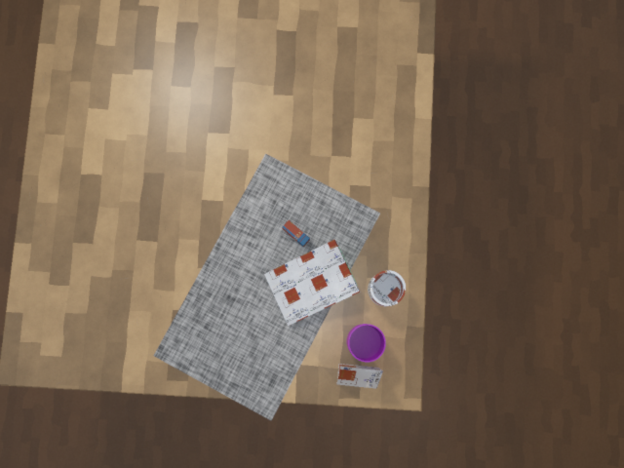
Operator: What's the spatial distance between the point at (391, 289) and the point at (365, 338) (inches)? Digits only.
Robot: 4.2
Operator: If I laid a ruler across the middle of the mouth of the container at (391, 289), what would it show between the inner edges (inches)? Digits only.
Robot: 2.2
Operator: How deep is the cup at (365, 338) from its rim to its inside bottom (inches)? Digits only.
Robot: 2.4
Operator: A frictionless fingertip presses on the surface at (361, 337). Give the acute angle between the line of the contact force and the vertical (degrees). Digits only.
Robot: 0
